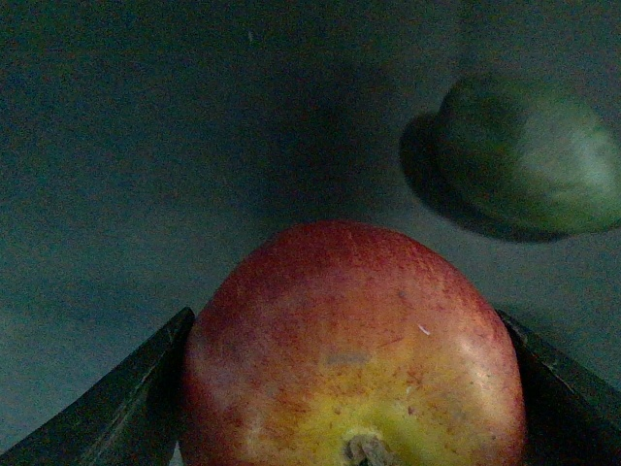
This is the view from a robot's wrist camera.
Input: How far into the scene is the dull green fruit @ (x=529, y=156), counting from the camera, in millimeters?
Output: 164
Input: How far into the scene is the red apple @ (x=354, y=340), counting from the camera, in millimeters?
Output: 64
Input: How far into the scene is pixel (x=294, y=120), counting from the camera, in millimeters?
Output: 211
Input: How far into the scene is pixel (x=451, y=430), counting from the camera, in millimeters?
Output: 65
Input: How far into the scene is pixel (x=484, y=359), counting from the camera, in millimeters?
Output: 68
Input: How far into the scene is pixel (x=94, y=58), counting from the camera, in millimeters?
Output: 212
